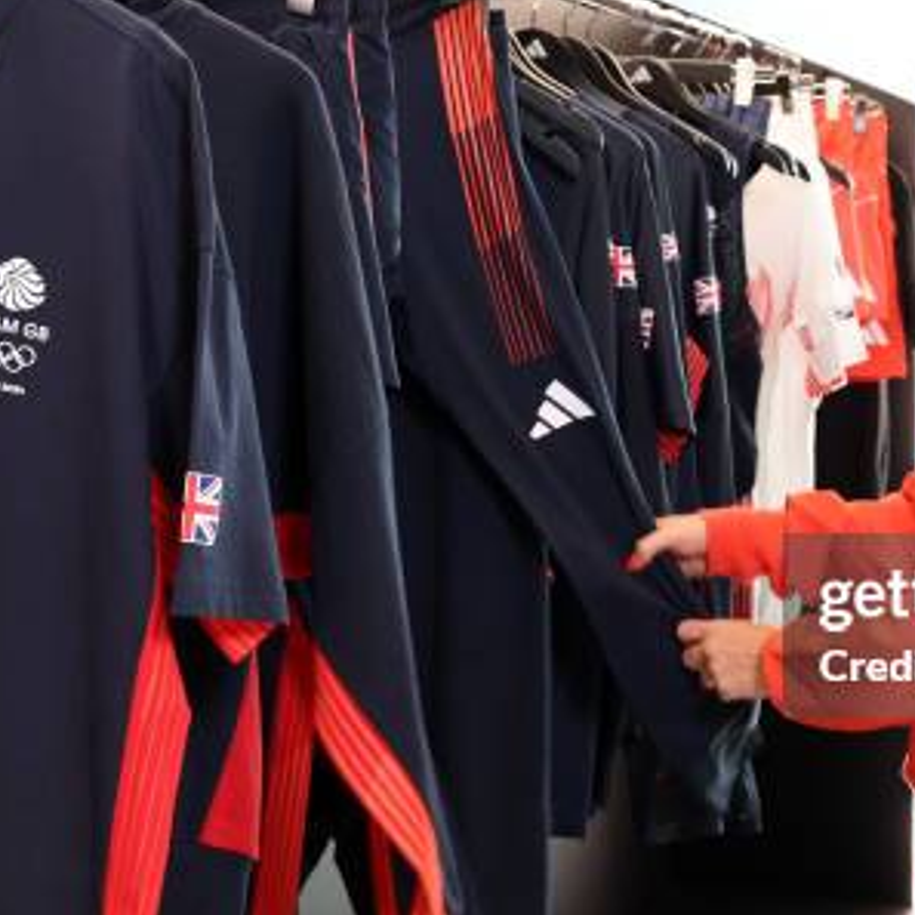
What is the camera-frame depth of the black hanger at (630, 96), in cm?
213.3
